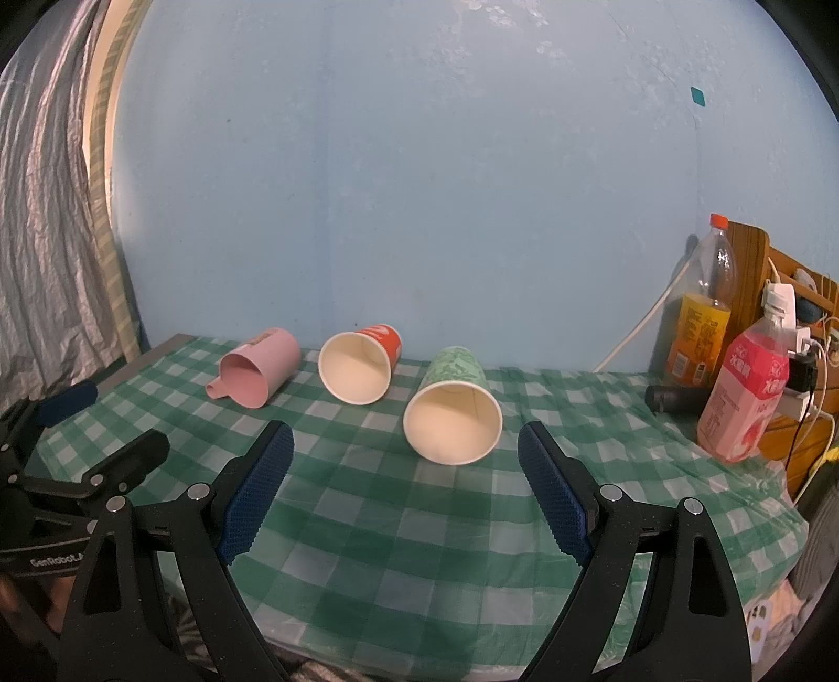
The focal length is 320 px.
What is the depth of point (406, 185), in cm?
38.5
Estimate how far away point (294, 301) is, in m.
0.48
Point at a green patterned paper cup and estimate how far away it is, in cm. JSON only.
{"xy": [454, 415], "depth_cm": 33.3}
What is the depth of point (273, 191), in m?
0.41
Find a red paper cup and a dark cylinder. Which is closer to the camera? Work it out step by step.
Red paper cup: at (361, 374), depth ~ 39.5 cm
Dark cylinder: at (674, 399), depth ~ 31.2 cm
Comparison: 31.2 < 39.5
Closer to the camera: dark cylinder
